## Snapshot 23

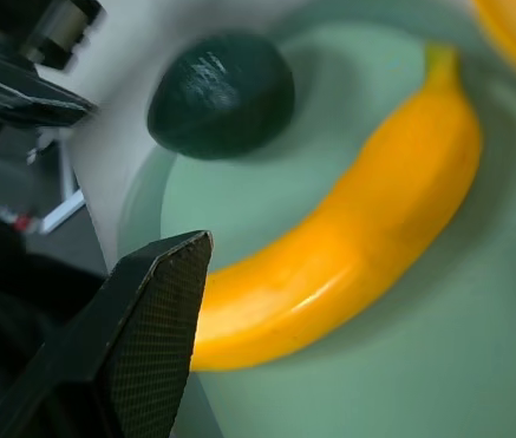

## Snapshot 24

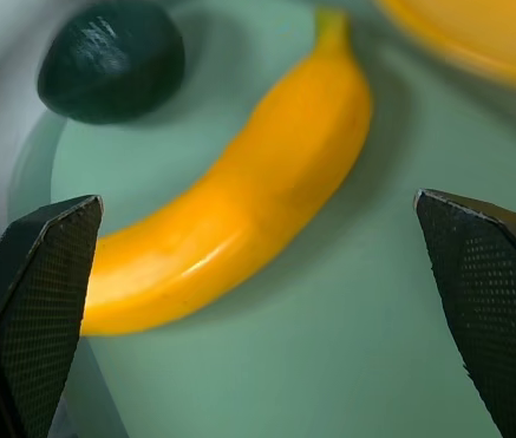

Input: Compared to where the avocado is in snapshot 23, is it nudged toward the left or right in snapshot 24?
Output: left
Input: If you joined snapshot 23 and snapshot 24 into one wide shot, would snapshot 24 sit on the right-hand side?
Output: yes
